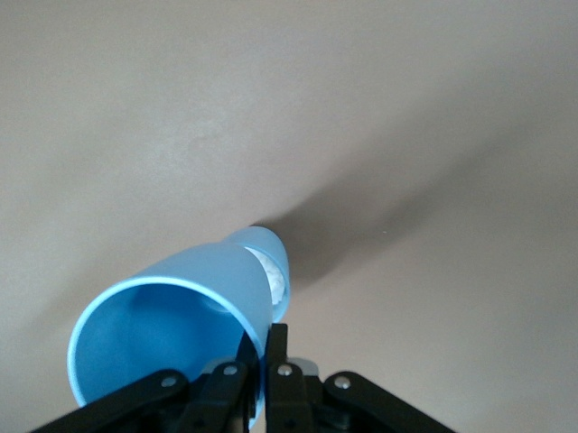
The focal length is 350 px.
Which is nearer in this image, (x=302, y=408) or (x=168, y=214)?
(x=302, y=408)

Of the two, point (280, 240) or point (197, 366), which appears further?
point (280, 240)

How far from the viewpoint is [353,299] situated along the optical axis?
1.243 ft

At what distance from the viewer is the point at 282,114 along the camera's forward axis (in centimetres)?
34.0

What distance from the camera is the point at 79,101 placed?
1.140ft

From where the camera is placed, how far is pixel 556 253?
35.7 centimetres

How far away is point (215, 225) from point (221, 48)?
6.88 inches

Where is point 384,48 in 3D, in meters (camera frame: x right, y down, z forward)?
(0.086, -0.158, 0.323)

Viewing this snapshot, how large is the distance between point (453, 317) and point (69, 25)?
49.0 centimetres

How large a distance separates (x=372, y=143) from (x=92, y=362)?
0.291 m

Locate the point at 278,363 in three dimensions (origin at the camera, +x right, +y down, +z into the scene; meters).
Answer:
(-0.004, 0.051, 0.121)

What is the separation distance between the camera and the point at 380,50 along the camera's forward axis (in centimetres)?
32.4

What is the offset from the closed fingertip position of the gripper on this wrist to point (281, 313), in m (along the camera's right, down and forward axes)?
(0.001, 0.031, 0.168)

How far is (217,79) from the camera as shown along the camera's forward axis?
337 mm

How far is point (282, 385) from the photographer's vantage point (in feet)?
0.357

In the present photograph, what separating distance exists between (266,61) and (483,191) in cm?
24.8

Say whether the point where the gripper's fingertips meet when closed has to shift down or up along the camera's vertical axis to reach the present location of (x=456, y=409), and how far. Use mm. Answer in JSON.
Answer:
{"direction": "down", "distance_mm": 164}

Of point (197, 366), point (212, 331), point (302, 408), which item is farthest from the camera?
point (212, 331)

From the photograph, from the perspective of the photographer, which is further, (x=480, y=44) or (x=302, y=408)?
(x=480, y=44)

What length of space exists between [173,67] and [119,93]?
0.061 m

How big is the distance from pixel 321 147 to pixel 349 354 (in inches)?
9.11

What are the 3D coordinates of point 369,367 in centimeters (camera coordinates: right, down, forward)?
(8.9, 17.1, 39.6)

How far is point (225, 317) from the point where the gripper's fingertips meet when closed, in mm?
62

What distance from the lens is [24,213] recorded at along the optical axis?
14.81 inches

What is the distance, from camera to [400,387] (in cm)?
40.0

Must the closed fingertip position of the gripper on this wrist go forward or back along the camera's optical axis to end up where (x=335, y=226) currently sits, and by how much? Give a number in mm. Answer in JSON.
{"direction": "forward", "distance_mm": 198}

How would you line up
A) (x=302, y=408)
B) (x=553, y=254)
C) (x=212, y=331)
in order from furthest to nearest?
1. (x=553, y=254)
2. (x=212, y=331)
3. (x=302, y=408)
